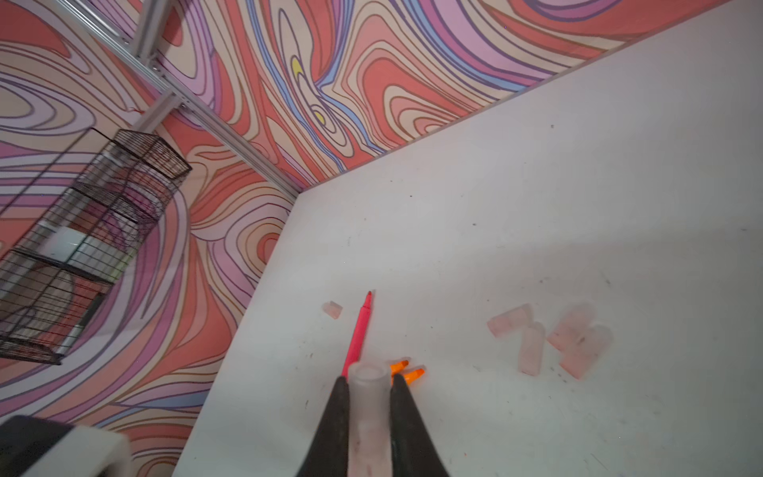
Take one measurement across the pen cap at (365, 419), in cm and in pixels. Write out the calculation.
Actual size ≈ 1.1 cm
Edge pixels: (349, 419), (388, 419)
Size in pixels = 388 - 349 = 39 px
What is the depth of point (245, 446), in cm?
41.7
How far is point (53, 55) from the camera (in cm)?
51.7
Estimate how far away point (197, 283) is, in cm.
64.6
